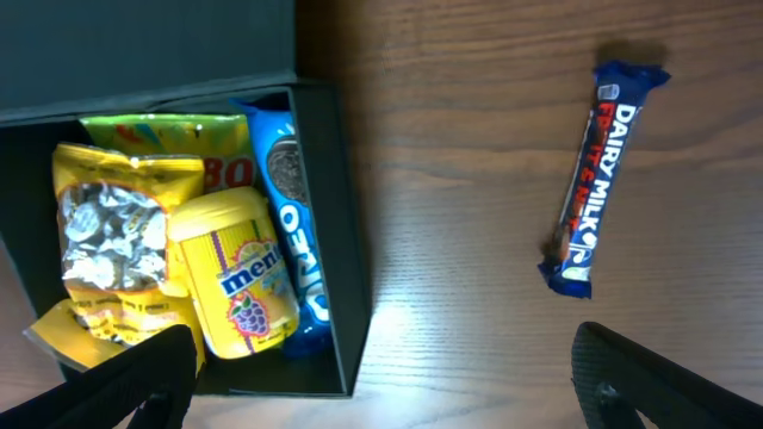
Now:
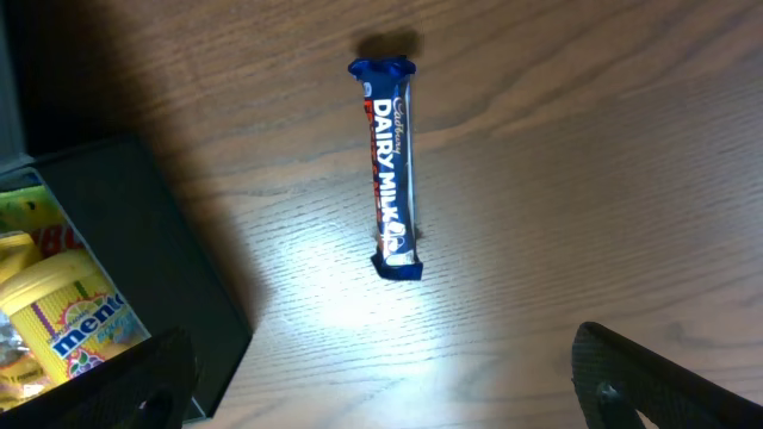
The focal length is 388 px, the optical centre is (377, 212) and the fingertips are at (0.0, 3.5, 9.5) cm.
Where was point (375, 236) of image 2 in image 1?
[547, 244]
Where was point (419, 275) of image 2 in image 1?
[587, 295]
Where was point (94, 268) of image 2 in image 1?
[265, 211]
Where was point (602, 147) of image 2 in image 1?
out of view
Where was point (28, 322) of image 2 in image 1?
[203, 250]
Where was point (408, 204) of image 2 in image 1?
[602, 218]
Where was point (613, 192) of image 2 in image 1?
out of view
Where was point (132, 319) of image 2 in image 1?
[286, 275]
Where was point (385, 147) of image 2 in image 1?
[613, 154]
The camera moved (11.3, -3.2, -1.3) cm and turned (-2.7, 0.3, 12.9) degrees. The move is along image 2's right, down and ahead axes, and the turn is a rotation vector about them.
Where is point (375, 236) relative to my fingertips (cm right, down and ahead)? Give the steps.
Same point in image 1: (547, 244)
Lens distortion: small
With the camera's turn undone = (547, 244) rotated by (2.7, -0.3, -12.9) degrees = (545, 187)
Shift in x = 545 - 375 = 170 px
Pixels from centre = 545 - 377 = 168 px
Depth = (focal length * move right - pixels from centre * move ahead) / shift = (388 * 11.3 - 168 * (-1.3)) / 170 = (4384.4 - (-218.4)) / 170 = 4602.8 / 170 = 27.1 cm
Right of the camera = (x - centre x) * depth / focal length = (375 - 377) * 27.1 / 388 = -0.1 cm
Down from the camera = (y - centre y) * depth / focal length = (236 - 212) * 27.1 / 388 = 1.7 cm
Offset = (right, down, depth) - fingertips = (-0.1, 1.7, 27.1) - (0.0, 3.5, 9.5) = (-0.1, -1.8, 17.6) cm
Between the fingers? no
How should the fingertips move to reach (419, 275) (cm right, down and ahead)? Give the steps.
Same point in image 1: (587, 295)
Lens distortion: small
With the camera's turn undone = (587, 295) rotated by (2.7, -0.3, -12.9) degrees = (594, 228)
Shift in x = 594 - 419 = 175 px
Pixels from centre = 594 - 377 = 217 px
Depth = (focal length * move right - pixels from centre * move ahead) / shift = (388 * 11.3 - 217 * (-1.3)) / 175 = (4384.4 - (-282.1)) / 175 = 4666.5 / 175 = 26.7 cm
Right of the camera = (x - centre x) * depth / focal length = (419 - 377) * 26.7 / 388 = 2.9 cm
Down from the camera = (y - centre y) * depth / focal length = (275 - 212) * 26.7 / 388 = 4.3 cm
Offset = (right, down, depth) - fingertips = (2.9, 4.3, 26.7) - (0.0, 3.5, 9.5) = (2.9, 0.8, 17.2) cm
Between the fingers? no
